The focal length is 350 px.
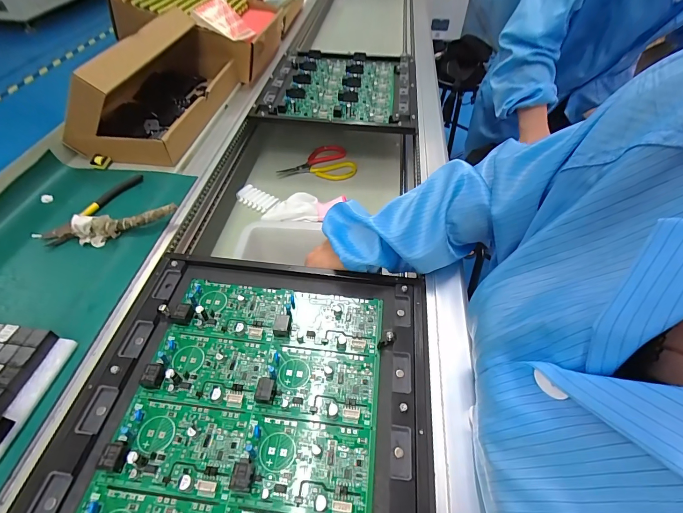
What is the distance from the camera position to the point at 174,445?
0.306 metres

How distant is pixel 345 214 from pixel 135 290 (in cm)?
26.2

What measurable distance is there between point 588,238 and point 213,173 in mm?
498

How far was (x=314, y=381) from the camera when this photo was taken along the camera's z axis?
34.5 centimetres

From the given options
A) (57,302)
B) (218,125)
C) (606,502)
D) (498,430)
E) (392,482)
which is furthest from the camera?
(218,125)

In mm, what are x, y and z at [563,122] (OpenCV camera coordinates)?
(608, -366, 955)

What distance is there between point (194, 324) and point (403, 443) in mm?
245

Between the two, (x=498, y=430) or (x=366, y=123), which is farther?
(x=366, y=123)

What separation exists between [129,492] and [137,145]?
0.443m

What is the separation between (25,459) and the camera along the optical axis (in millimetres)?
291

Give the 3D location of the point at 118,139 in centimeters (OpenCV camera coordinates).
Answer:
(-32.3, -17.0, 50.7)

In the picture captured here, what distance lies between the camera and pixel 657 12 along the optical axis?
638 mm

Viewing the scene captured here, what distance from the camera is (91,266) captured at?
0.416 m

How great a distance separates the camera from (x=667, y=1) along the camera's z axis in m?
0.623

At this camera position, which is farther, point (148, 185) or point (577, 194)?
point (148, 185)

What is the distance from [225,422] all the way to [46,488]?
0.139m

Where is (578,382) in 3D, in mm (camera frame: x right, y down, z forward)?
(119, 63, 176)

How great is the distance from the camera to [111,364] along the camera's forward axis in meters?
0.337

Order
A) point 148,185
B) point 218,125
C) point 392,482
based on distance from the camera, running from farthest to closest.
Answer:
1. point 218,125
2. point 148,185
3. point 392,482

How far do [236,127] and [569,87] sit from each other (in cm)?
76.1

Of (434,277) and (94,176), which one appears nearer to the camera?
(434,277)

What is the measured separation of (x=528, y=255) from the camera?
0.253m

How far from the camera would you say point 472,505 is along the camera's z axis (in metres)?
0.272
